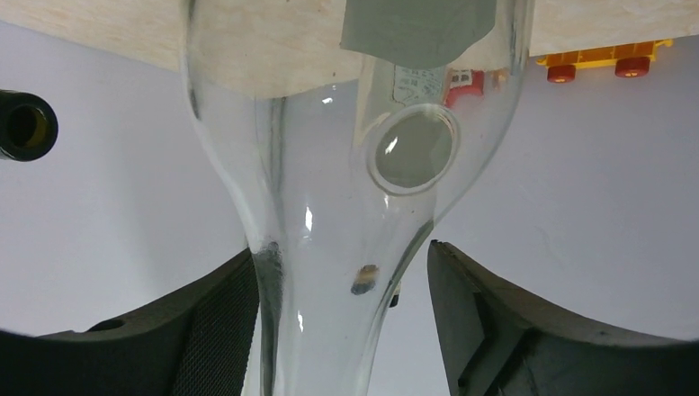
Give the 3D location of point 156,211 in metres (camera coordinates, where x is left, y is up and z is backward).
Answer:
(0.338, -0.023, -0.677)

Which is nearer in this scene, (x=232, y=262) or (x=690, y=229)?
(x=232, y=262)

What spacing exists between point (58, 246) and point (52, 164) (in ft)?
0.403

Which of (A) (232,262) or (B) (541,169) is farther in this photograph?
(B) (541,169)

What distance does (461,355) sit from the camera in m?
0.107

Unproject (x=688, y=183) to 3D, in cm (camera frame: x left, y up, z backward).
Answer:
(-31.5, 1.4, -35.6)

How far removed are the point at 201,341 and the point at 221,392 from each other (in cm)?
2.2

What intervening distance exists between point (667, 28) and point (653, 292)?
0.237 metres

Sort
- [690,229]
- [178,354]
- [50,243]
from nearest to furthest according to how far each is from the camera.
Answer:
[178,354]
[690,229]
[50,243]

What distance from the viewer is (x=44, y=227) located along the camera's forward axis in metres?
0.566

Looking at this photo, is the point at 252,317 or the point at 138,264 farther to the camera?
the point at 138,264

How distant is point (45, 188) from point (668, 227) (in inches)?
30.44

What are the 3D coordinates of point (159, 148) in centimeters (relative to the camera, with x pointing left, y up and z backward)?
(32.8, 8.5, -67.0)

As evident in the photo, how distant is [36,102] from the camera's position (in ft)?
0.549

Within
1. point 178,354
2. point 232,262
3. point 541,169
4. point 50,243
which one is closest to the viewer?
point 178,354

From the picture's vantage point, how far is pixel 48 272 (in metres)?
0.574

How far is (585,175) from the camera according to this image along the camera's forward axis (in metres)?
0.414

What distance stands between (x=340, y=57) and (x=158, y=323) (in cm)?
11.9

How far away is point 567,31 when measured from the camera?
0.332 metres

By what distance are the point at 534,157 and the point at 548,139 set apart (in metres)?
0.024

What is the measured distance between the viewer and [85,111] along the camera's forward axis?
58.6cm

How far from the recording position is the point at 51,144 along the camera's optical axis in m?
0.176

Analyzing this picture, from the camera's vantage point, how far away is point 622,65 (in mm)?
373
